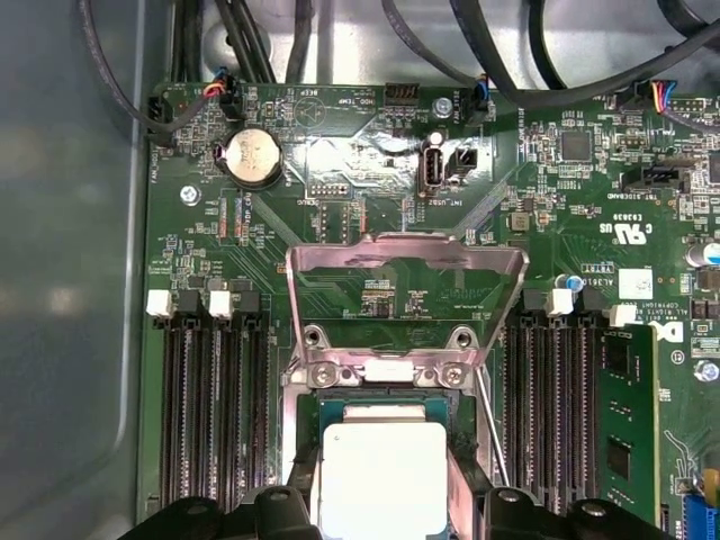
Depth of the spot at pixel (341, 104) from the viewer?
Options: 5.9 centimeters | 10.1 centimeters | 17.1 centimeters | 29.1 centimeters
17.1 centimeters
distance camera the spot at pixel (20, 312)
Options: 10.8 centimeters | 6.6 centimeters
10.8 centimeters
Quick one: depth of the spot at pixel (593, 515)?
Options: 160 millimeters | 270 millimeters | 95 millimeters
95 millimeters
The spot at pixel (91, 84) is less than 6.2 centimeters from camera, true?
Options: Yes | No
No
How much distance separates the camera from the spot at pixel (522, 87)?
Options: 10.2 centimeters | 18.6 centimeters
18.6 centimeters
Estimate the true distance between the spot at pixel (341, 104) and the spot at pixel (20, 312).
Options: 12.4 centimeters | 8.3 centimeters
12.4 centimeters
